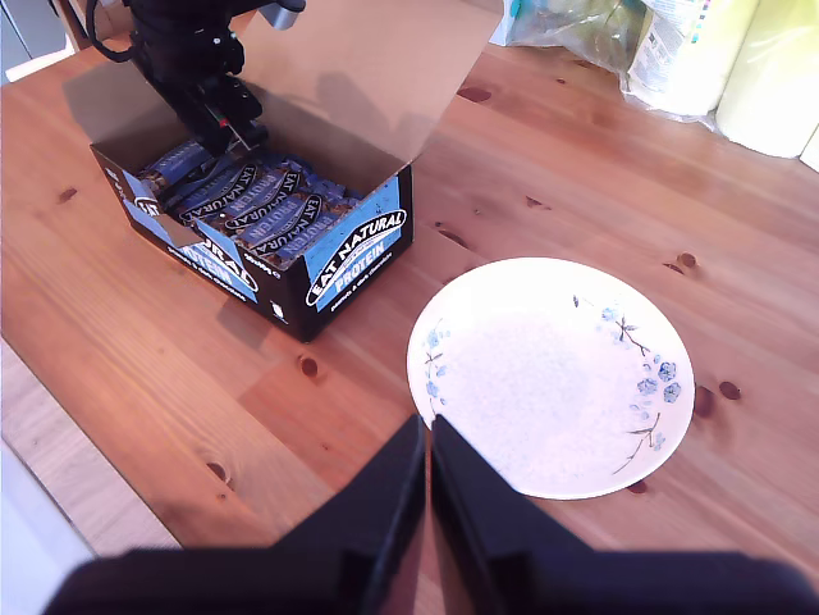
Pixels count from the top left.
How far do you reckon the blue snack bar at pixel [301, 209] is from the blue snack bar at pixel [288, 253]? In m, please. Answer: 0.057
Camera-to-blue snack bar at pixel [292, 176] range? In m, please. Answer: 0.554
